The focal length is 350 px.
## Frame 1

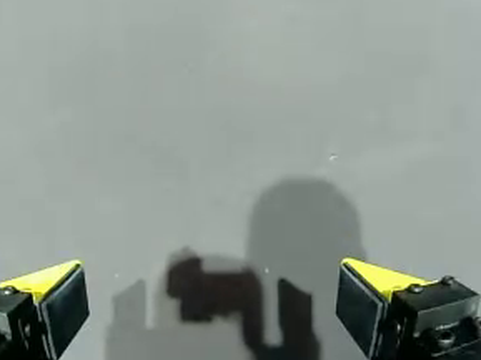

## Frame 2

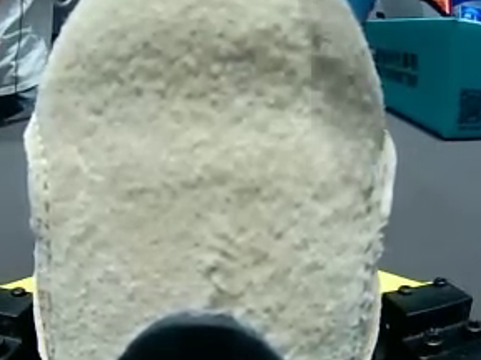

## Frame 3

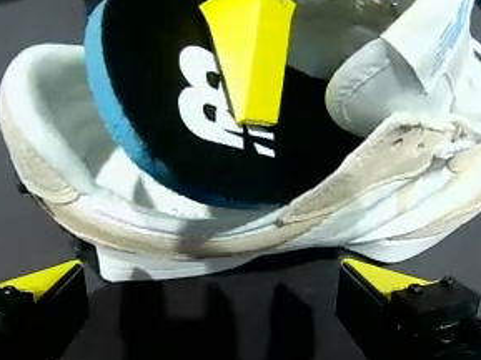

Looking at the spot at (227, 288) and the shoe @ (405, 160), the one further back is the spot at (227, 288).
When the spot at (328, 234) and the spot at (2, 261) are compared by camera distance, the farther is the spot at (2, 261).
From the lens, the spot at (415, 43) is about 7.1 cm away.
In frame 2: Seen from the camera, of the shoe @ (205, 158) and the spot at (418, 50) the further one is the spot at (418, 50).
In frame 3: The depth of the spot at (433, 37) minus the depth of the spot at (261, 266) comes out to -11.7 cm.
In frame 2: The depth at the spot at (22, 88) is 110.3 cm.
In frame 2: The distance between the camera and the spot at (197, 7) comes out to 4.9 cm.
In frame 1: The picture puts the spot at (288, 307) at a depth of 21.6 cm.
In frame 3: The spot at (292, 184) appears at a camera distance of 10.2 cm.
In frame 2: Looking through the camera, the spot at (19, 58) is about 106.9 cm away.
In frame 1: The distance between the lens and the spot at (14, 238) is 22.7 cm.
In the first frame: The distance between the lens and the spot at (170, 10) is 27.3 cm.
